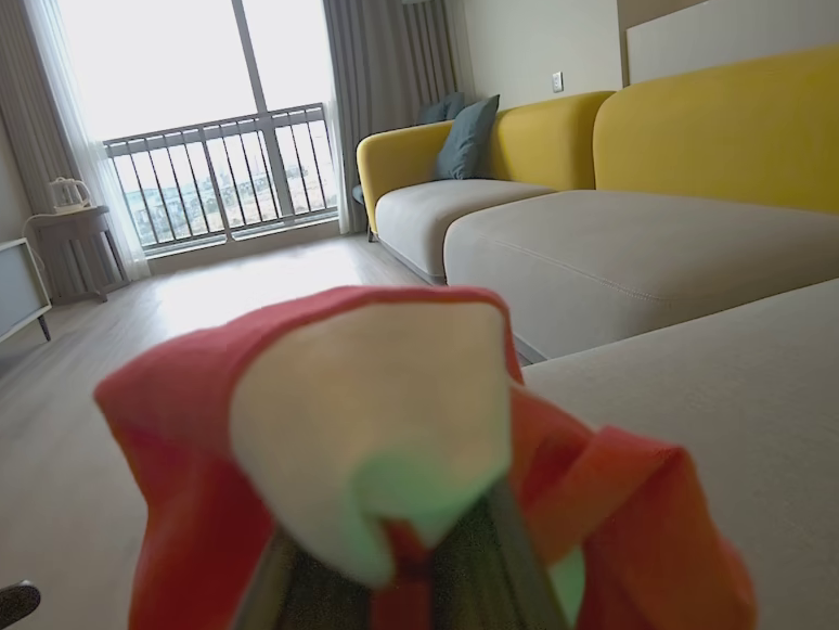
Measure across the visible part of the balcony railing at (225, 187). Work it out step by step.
True size ~ 78.2 cm
Edge pixels: (213, 121), (235, 235)
Apparent size = sqrt((235 - 213)**2 + (235 - 121)**2) = 116 px
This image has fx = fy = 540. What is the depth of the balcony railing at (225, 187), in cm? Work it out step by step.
Depth = focal length * true size / apparent size = 540 * 78.2 / 116 = 364.0 cm
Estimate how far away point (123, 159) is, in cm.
347.5
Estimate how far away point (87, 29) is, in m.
3.327
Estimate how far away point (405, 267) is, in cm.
251.2
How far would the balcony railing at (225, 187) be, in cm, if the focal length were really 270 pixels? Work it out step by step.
Depth = focal length * true size / apparent size = 270 * 78.2 / 116 = 182.0 cm
